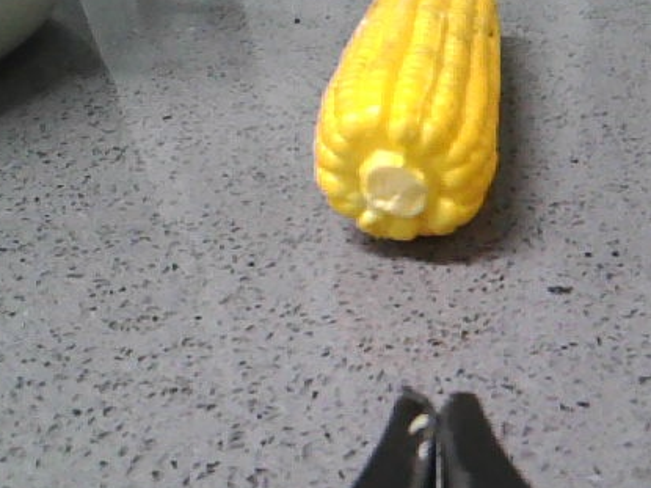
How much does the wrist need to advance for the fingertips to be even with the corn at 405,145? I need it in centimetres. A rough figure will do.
approximately 9 centimetres

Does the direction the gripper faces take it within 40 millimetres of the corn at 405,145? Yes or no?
yes

